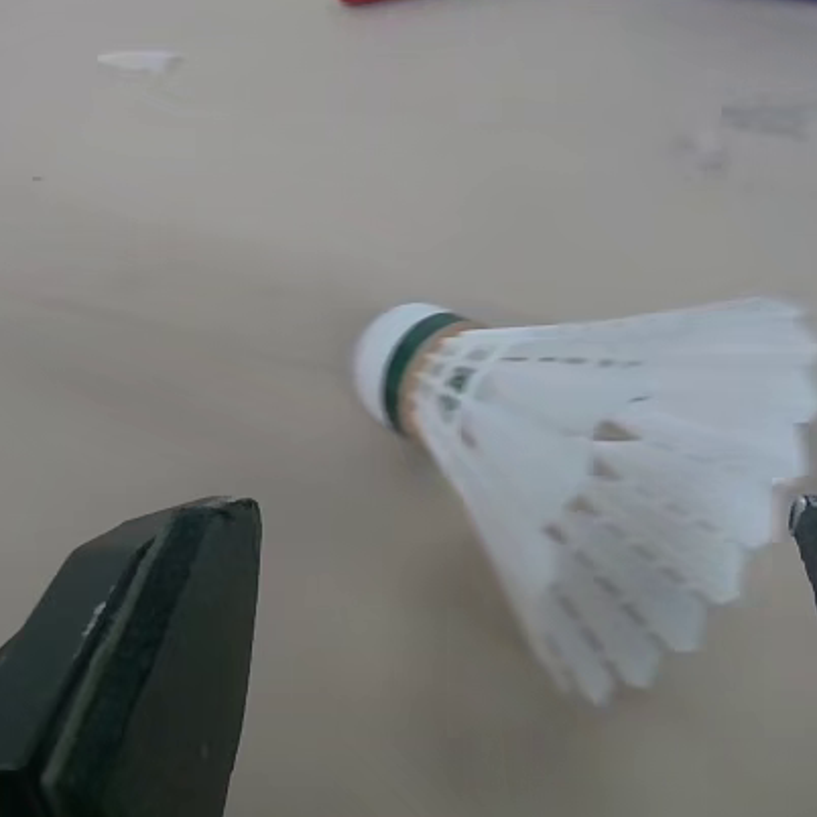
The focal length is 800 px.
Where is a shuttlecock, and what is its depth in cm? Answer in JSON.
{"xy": [610, 466], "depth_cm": 13.3}
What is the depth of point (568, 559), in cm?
12.9
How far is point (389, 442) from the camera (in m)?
0.17
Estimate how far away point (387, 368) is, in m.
0.16
